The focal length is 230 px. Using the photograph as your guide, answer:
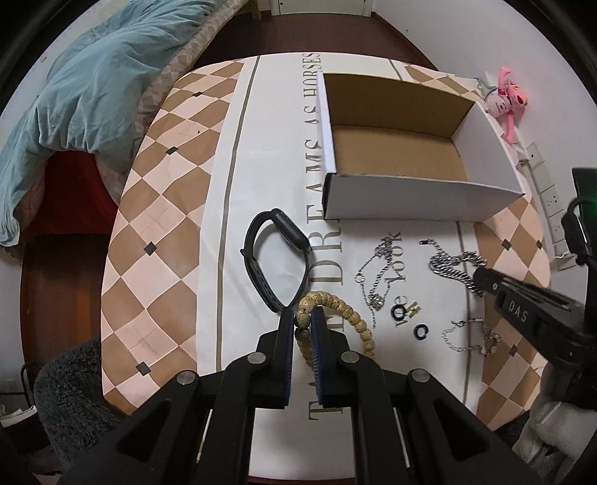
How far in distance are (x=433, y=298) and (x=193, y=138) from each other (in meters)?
0.308

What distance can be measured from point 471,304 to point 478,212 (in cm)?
8.8

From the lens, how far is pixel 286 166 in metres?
0.211

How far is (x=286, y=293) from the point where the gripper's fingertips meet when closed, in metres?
0.051

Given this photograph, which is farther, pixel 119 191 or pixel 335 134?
pixel 119 191

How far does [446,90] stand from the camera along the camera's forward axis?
0.249 meters

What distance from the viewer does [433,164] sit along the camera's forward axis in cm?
20.6

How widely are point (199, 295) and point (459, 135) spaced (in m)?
0.329

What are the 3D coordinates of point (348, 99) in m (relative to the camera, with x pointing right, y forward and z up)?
(0.048, 0.185, 0.153)

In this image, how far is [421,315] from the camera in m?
0.171

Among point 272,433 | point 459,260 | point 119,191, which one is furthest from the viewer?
point 119,191

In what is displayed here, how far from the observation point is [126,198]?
0.213 meters

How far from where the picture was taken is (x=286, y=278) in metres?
0.183

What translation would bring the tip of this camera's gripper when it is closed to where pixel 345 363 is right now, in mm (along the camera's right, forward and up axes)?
(16, -60, -2)

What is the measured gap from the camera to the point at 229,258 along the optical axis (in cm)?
18.9

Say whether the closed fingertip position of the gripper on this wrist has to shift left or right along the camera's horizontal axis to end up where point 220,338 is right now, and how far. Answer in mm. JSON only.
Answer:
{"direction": "left", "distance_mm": 65}

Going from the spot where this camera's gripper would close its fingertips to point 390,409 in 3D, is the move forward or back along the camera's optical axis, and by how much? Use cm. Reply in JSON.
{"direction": "back", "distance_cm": 8.3}

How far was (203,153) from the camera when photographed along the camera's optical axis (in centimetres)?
22.1

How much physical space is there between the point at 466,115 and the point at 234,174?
268 mm

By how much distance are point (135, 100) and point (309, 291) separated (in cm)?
40.4

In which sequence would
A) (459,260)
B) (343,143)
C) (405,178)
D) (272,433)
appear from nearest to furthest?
1. (405,178)
2. (272,433)
3. (459,260)
4. (343,143)

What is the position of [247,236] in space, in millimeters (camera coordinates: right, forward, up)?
(-41, 175, 14)

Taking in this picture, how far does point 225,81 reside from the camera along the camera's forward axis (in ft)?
0.851

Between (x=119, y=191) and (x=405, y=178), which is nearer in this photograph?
(x=405, y=178)

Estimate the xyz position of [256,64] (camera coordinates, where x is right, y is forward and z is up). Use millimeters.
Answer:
(-69, 269, 303)

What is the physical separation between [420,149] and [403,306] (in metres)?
0.172

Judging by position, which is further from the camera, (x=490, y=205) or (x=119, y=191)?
(x=119, y=191)
